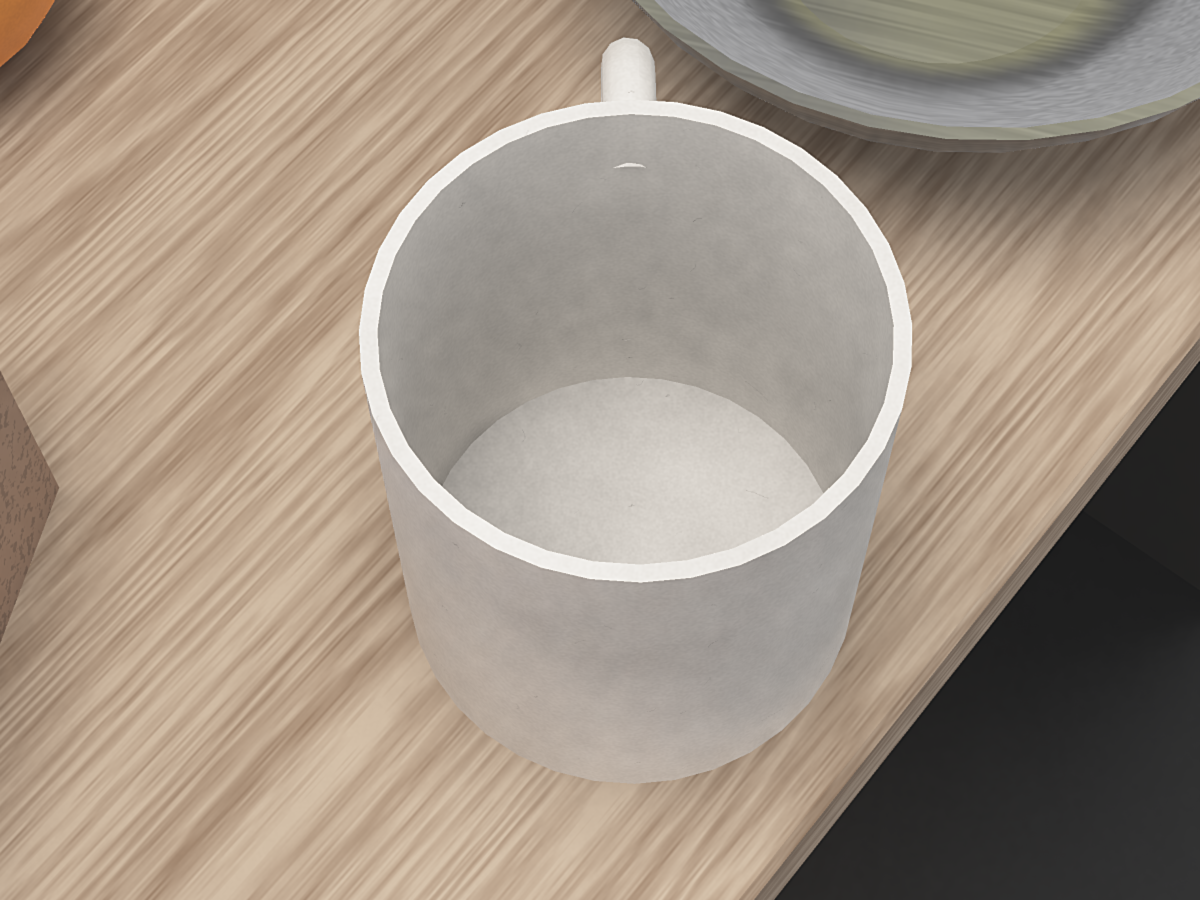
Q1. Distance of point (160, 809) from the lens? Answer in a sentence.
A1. From the viewpoint of this photo, point (160, 809) is 43.5 cm away.

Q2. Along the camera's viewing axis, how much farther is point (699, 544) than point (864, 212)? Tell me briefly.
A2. The extra depth of point (699, 544) over point (864, 212) is 7.7 cm.

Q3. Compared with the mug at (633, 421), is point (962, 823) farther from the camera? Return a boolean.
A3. true

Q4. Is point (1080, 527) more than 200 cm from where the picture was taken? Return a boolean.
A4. false

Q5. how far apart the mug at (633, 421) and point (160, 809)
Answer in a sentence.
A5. Measured point to point, the mug at (633, 421) and point (160, 809) are 12.3 cm apart.

